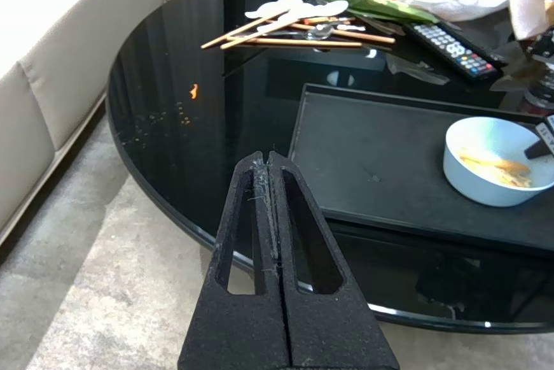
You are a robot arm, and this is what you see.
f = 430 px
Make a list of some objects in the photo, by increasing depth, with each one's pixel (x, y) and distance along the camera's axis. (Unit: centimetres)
1. black remote control: [498, 61], 69.9 cm
2. black remote control: [460, 53], 72.2 cm

